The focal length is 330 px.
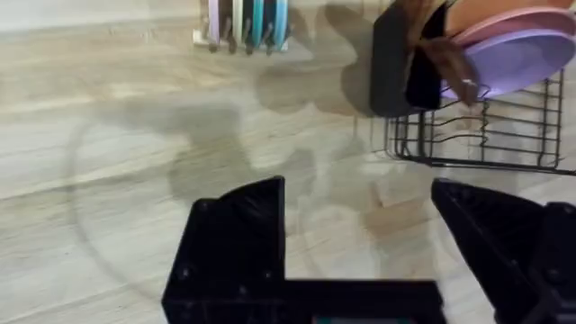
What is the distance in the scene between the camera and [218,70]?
1.465ft

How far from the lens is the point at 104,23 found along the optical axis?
40.3cm

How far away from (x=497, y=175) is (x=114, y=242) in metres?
0.637

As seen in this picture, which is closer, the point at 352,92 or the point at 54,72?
the point at 54,72

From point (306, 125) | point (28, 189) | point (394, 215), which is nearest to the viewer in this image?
point (28, 189)

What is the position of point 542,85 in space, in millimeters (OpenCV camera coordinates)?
(499, -154, 636)

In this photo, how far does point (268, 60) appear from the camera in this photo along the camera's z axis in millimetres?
468

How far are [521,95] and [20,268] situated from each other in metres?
0.830

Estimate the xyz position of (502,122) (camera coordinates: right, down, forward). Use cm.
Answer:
(40.1, -7.8, 60.4)

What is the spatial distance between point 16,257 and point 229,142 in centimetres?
28.2

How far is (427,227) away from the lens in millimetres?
554

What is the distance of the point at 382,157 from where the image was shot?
52.7cm

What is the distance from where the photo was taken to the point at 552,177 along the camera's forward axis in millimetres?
644

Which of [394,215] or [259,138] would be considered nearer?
[259,138]

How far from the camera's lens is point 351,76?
1.670 feet

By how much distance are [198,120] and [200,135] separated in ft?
0.068

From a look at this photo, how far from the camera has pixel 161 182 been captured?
425mm

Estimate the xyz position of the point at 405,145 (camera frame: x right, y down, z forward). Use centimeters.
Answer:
(19.7, -3.3, 53.7)

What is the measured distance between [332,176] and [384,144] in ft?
0.346

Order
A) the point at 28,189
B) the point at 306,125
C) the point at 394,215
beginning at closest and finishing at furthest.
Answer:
the point at 28,189 < the point at 306,125 < the point at 394,215

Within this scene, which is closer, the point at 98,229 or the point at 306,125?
the point at 98,229

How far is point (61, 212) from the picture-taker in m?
0.391

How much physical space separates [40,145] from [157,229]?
0.549 ft
